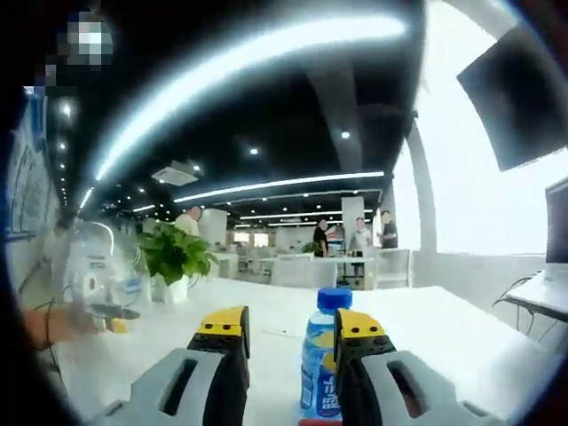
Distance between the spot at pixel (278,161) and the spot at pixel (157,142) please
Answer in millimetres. approx 2444 millimetres
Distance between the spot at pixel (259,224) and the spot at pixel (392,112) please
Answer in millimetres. approx 4410 millimetres
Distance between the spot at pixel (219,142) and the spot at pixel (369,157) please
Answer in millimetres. approx 2888 millimetres
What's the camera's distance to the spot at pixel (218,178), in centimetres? The camera is 412.0 centimetres from the spot at pixel (218,178).
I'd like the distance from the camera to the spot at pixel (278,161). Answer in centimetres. Approximately 361.6 centimetres.
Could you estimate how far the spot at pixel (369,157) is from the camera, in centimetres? 342.2 centimetres or so.
